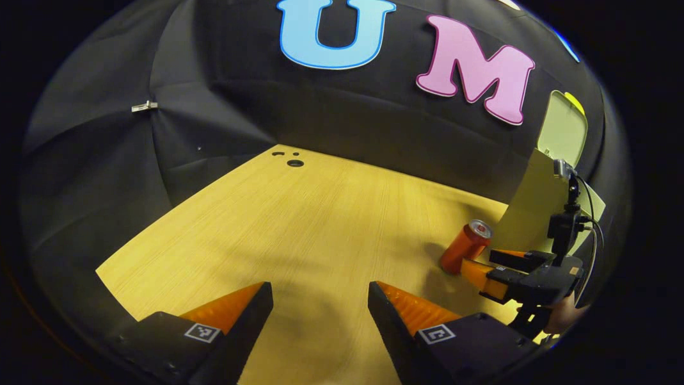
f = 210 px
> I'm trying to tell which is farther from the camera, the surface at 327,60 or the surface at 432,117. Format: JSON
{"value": "surface at 432,117"}
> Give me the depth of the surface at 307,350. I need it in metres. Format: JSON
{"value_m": 0.187}
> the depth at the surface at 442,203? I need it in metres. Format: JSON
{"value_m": 0.597}
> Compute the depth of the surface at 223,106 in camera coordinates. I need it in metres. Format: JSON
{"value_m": 0.564}
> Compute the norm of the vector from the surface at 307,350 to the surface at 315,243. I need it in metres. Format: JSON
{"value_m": 0.219}
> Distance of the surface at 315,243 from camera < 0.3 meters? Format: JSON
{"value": false}
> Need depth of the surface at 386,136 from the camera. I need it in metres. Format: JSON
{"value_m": 0.602}
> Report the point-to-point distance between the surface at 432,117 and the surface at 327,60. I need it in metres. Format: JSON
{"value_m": 0.342}
